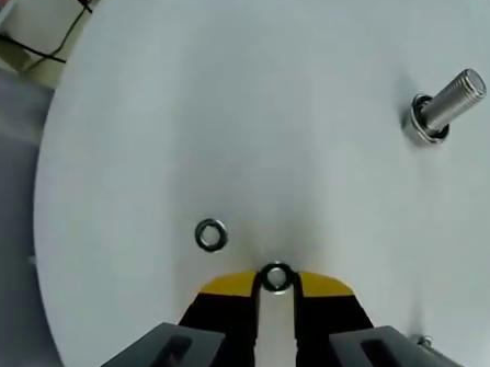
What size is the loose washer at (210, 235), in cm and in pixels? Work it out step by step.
Physical size ≈ 1.9 cm
Edges: (205, 219), (216, 251)
Size in pixels = √((216 - 205)² + (251 - 219)²) = 34 px
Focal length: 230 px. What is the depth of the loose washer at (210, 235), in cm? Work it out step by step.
Distance = focal length × physical size / size in pixels = 230 × 1.9 / 34 = 12.9 cm
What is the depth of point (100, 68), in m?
0.159
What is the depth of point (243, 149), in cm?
13.8
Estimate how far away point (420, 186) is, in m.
0.131
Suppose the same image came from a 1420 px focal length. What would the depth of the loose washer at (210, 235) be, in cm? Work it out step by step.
Distance = focal length × physical size / size in pixels = 1420 × 1.9 / 34 = 79.4 cm
